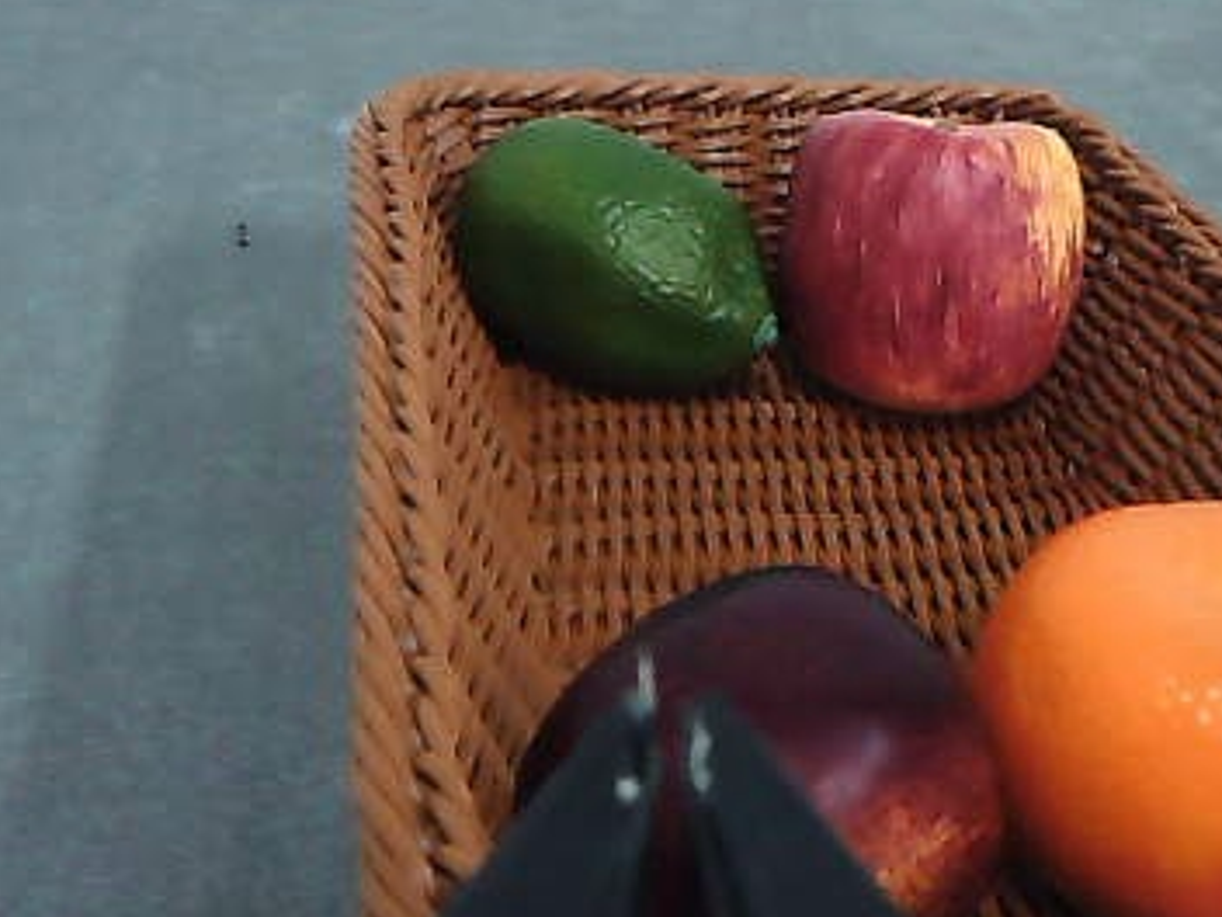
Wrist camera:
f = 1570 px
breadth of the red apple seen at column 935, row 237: 7 centimeters.
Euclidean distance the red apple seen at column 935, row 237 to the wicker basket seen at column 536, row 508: 10 centimeters.
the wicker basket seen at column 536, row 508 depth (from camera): 34 centimeters.
